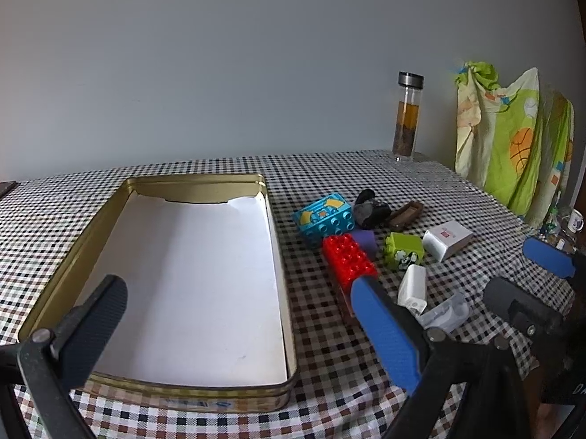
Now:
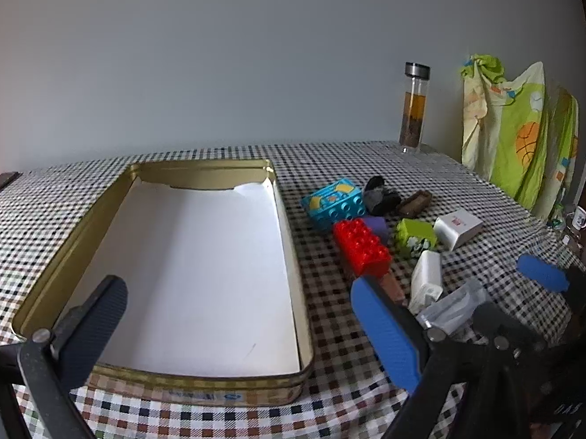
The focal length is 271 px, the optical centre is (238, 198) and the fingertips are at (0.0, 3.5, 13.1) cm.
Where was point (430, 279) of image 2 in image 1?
[414, 293]
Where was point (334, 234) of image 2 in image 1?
[323, 249]
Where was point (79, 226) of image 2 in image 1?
[79, 240]
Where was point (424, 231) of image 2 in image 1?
[412, 244]
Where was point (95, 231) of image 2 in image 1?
[94, 244]
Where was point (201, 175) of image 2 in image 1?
[196, 189]
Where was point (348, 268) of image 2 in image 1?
[336, 282]
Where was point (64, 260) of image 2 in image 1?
[65, 273]
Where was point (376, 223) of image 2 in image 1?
[364, 238]
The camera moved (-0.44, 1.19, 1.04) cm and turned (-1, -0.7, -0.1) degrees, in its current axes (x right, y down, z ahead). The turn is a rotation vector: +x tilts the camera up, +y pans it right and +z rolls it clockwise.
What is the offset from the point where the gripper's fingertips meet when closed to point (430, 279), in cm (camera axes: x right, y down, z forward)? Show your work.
In image 1: (414, 293)
Lens distortion: too large to triangulate
Depth by eye ≈ 17.1 cm
Right of the camera ≈ 15.4 cm
Down from the camera ≈ 6.5 cm
From the fingertips = (right, down, depth) − fingertips = (15.4, 6.5, 17.1) − (0.0, 3.5, 13.1) = (15.4, 3.0, 4.0) cm
Between the fingers? no
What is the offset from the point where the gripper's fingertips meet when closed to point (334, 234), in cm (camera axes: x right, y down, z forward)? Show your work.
In image 1: (323, 249)
Lens distortion: too large to triangulate
Depth by eye ≈ 24.5 cm
Right of the camera ≈ 9.1 cm
Down from the camera ≈ 3.4 cm
From the fingertips = (right, down, depth) − fingertips = (9.1, 3.4, 24.5) − (0.0, 3.5, 13.1) = (9.1, -0.1, 11.4) cm
Between the fingers? no
